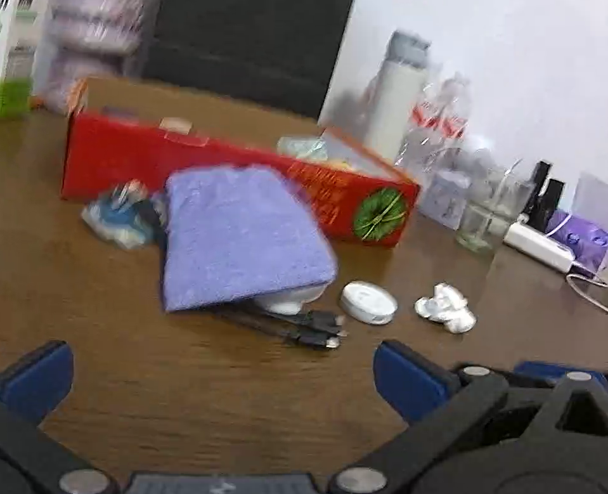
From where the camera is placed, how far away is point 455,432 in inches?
3.02

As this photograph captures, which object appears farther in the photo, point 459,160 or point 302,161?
point 459,160

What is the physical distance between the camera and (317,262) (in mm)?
279

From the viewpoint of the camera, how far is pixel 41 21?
444 millimetres

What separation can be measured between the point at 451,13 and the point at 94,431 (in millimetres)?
802

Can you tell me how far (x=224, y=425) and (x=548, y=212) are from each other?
0.877 metres

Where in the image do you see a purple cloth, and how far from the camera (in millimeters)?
[237, 241], 283 millimeters

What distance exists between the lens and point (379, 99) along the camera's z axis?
2.046 feet

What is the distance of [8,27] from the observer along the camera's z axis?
39.3cm

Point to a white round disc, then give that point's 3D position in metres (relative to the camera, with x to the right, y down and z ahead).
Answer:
(368, 302), at (0.046, 0.039, 0.328)

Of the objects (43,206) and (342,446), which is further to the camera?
(43,206)

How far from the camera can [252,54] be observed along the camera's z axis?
0.576 m

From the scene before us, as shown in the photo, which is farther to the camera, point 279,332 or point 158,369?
point 279,332

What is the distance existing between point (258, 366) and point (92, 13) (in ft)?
1.559

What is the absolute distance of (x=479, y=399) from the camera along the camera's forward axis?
8.8 centimetres

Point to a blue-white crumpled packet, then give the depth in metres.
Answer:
(123,219), 0.308 metres

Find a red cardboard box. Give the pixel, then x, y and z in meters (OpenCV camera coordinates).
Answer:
(129, 158), at (-0.129, -0.066, 0.333)

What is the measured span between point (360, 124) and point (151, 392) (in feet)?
2.138

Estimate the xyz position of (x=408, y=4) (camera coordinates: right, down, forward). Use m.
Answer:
(0.185, -0.391, 0.694)

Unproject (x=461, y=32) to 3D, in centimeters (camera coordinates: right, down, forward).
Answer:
(28.7, -36.6, 73.8)

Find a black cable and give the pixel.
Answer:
(288, 326)

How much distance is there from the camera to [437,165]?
0.785 m
